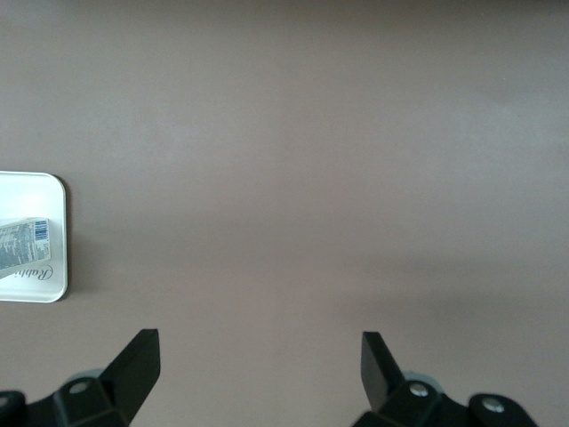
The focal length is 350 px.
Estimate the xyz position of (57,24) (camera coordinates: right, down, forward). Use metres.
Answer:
(-0.367, -0.305, 0.545)

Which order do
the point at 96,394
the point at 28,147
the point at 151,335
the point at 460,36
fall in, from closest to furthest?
1. the point at 96,394
2. the point at 151,335
3. the point at 460,36
4. the point at 28,147

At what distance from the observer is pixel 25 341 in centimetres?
60.1

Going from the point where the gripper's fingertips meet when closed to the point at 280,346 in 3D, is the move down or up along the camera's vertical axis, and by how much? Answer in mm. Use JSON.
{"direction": "down", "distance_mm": 166}

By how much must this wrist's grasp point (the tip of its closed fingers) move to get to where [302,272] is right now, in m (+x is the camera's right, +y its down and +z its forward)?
(0.037, 0.036, 0.410)

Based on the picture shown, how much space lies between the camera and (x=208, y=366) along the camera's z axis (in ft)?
1.955

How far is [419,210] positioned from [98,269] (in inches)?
21.58

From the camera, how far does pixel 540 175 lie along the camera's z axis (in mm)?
548

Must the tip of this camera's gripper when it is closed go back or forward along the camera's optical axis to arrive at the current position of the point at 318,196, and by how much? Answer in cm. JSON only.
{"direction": "forward", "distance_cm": 39.7}

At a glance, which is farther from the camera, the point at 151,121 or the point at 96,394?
the point at 151,121

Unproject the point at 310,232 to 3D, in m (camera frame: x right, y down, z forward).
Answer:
(0.039, 0.029, 0.567)

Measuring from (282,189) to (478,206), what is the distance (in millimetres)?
321

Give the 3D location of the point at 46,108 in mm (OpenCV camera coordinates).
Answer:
(-394, -174, 560)

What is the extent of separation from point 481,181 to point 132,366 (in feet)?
1.891

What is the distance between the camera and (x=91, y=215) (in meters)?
0.576

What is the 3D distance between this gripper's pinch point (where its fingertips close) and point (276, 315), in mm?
433

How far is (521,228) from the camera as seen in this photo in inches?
21.91

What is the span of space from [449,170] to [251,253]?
34.9cm

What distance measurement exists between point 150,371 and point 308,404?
536mm

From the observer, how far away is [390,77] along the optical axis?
540mm

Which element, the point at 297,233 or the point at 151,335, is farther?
the point at 297,233

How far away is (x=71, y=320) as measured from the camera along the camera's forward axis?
0.595m

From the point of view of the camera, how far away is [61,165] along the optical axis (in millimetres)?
568

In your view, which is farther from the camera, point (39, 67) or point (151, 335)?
point (39, 67)

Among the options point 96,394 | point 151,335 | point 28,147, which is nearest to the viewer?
point 96,394

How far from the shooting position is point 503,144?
21.45 inches

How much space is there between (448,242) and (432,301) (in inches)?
4.01
